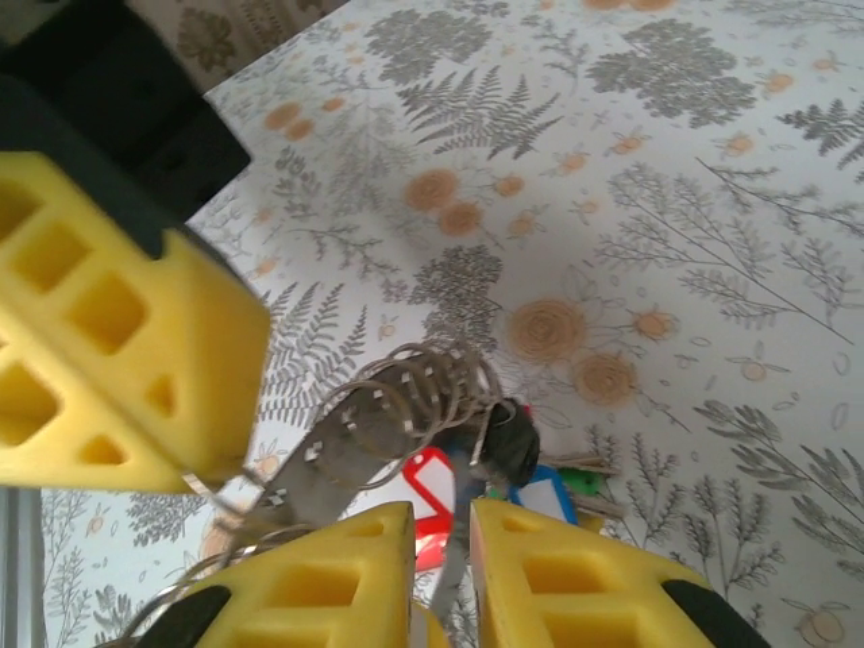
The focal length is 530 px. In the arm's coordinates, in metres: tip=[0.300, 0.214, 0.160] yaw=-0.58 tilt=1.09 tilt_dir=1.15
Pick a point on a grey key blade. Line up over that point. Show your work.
Grey key blade: at (452, 573)
Where the gripper would land: (547, 622)
Offset right in the image ≈ -0.037 m
Offset up in the image ≈ 0.020 m
Image right, in the arm's axes = (cos(yaw), sin(yaw)) = (cos(-0.58), sin(-0.58)) = (0.836, -0.548)
Image up, in the arm's axes = (-sin(yaw), cos(yaw)) = (0.548, 0.836)
Move = offset right × image right + offset up × image up = -0.037 × (0.836, -0.548) + 0.020 × (0.548, 0.836) = (-0.020, 0.037) m
Target = tip + move = (0.300, 0.214) + (-0.020, 0.037) = (0.280, 0.251) m
Distance to move = √((-0.020)² + 0.037²) = 0.042 m
Already lined up (within 0.02 m)? 0.042 ≥ 0.02, so no
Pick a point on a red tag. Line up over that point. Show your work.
Red tag: at (432, 490)
Where the gripper would land: (547, 622)
Offset right in the image ≈ -0.047 m
Offset up in the image ≈ 0.057 m
Image right, in the arm's axes = (cos(yaw), sin(yaw)) = (cos(-0.58), sin(-0.58)) = (0.836, -0.548)
Image up, in the arm's axes = (-sin(yaw), cos(yaw)) = (0.548, 0.836)
Move = offset right × image right + offset up × image up = -0.047 × (0.836, -0.548) + 0.057 × (0.548, 0.836) = (-0.008, 0.073) m
Target = tip + move = (0.300, 0.214) + (-0.008, 0.073) = (0.292, 0.287) m
Distance to move = √((-0.008)² + 0.073²) = 0.073 m
Already lined up (within 0.02 m)? 0.073 ≥ 0.02, so no
